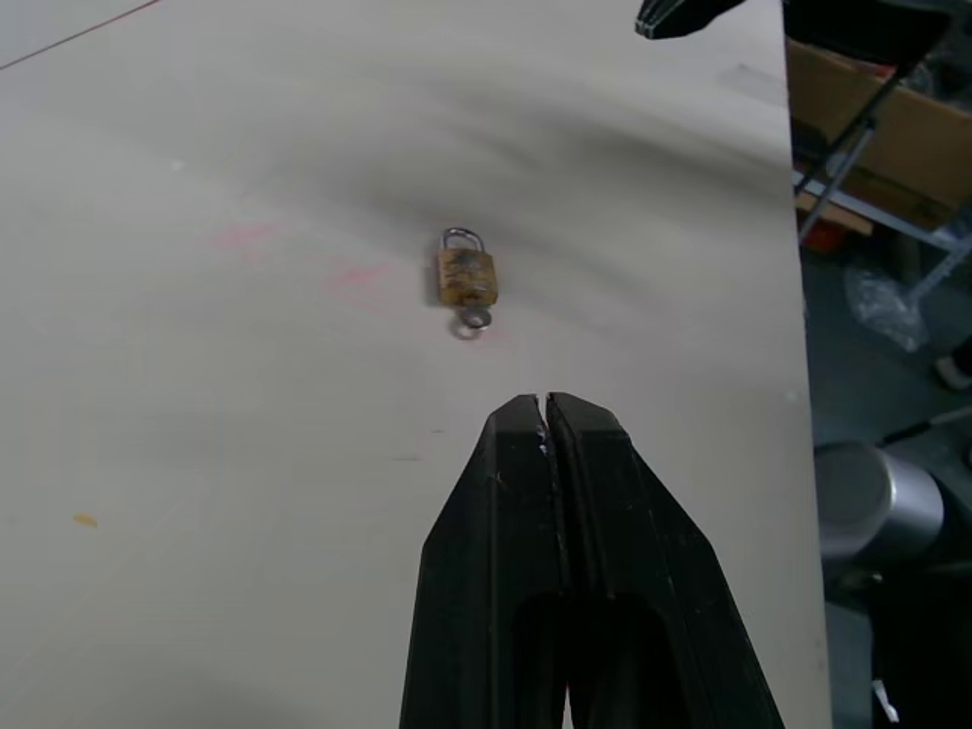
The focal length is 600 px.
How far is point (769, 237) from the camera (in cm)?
32.9
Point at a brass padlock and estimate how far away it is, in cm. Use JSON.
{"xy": [467, 274], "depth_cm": 23.7}
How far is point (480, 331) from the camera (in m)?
0.233
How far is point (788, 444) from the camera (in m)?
0.233
